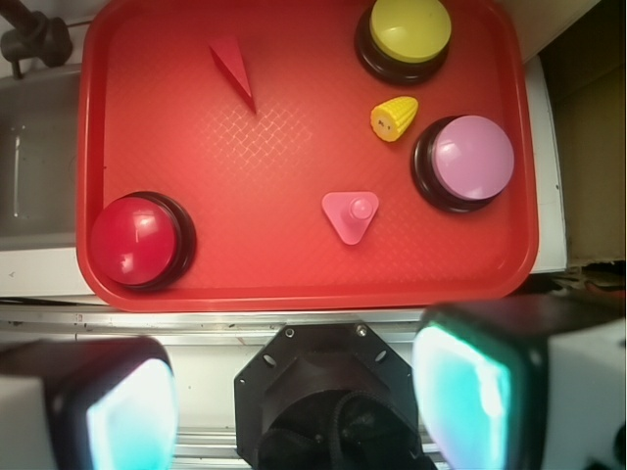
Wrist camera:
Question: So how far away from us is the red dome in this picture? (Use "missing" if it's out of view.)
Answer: 10.6 in.

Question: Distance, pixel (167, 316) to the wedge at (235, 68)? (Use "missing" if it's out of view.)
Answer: 9.8 in.

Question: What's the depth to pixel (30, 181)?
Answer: 13.0 in.

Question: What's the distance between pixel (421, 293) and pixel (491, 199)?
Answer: 4.2 in.

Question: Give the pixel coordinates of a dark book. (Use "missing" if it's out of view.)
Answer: missing

